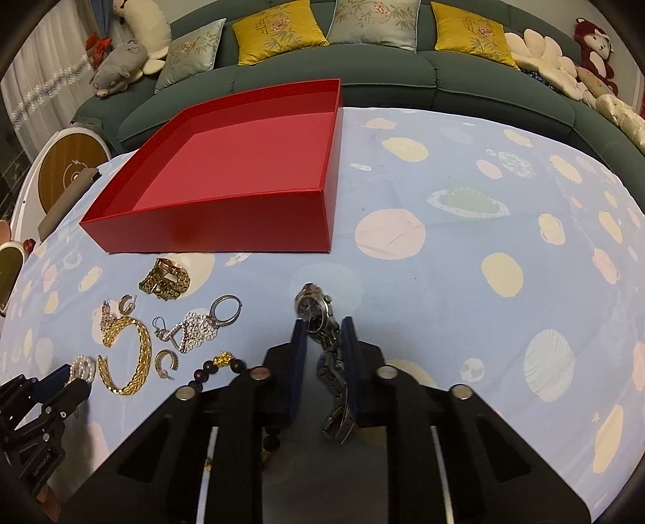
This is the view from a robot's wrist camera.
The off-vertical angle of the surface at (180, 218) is 2 degrees.
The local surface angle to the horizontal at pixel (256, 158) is 0 degrees.
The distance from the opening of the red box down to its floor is 2.0 inches.
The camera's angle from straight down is 35 degrees.
